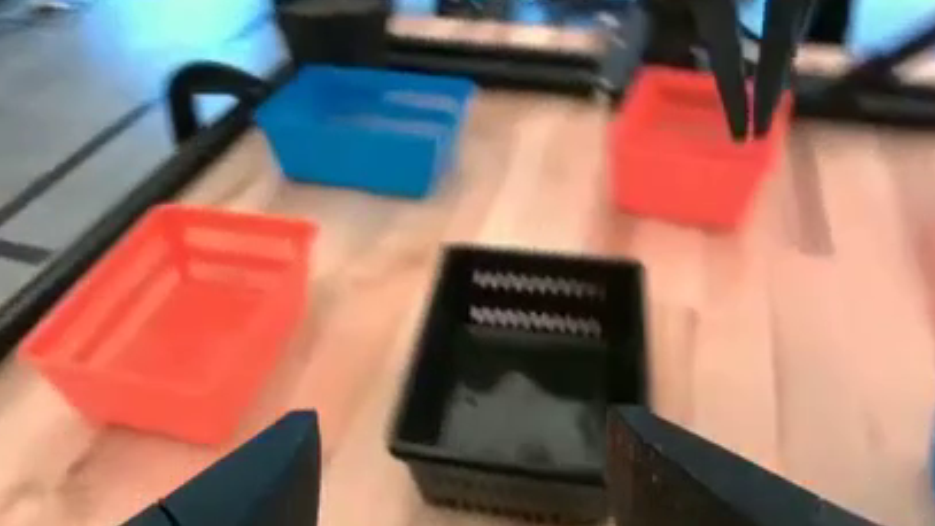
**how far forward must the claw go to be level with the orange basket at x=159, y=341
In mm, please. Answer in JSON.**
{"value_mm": 328}

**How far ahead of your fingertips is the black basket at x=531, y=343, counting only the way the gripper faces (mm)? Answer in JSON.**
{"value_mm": 312}

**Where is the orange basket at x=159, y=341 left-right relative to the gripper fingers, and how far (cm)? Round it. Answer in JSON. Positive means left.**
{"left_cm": 16}

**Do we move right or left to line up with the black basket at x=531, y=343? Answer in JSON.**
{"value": "right"}

